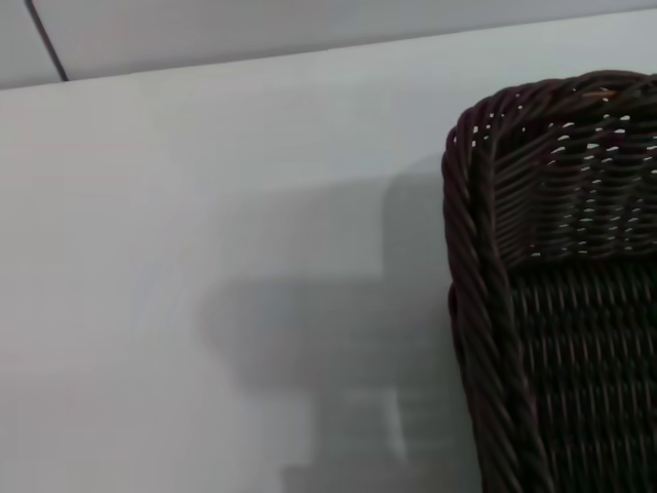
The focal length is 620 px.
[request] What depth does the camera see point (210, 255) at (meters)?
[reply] 0.306
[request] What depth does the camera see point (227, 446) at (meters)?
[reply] 0.259
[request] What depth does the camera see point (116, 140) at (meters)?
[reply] 0.341
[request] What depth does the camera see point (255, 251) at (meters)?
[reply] 0.308
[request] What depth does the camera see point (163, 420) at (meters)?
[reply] 0.264
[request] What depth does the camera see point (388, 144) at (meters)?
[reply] 0.341
